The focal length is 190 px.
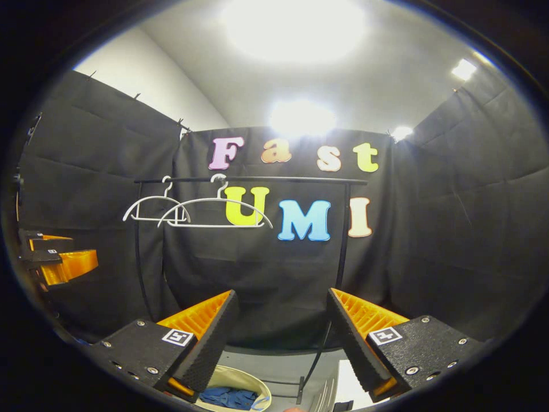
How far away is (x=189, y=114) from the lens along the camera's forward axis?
7.110 feet

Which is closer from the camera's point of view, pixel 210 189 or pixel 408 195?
pixel 408 195

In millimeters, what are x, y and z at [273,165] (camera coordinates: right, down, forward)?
(-12, -327, 1266)

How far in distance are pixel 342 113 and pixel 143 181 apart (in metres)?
3.055

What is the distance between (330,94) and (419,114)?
1.620m

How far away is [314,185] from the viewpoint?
119.1 centimetres

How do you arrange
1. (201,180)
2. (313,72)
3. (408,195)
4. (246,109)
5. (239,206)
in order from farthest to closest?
(246,109), (313,72), (239,206), (408,195), (201,180)

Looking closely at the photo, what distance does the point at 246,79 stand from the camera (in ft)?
6.748

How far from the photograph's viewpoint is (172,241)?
1.120 metres

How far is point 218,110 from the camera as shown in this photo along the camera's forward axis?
280.0 cm

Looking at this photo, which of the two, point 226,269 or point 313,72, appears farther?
point 313,72

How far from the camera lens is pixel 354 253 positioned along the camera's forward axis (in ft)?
3.363

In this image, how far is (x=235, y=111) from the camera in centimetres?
285.7

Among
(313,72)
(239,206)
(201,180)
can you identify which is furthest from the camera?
(313,72)

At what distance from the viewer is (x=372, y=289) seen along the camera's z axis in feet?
3.103

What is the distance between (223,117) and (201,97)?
732 mm

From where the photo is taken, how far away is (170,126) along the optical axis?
1.270 metres

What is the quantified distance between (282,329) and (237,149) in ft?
4.829

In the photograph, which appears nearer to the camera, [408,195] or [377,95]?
[408,195]

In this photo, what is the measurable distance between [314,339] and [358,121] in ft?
11.364

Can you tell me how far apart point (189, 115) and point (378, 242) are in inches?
112.61

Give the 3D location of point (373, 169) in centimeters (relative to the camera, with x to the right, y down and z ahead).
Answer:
(68.6, -29.3, 113.1)

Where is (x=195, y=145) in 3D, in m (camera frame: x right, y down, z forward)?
(-0.659, -0.570, 1.359)
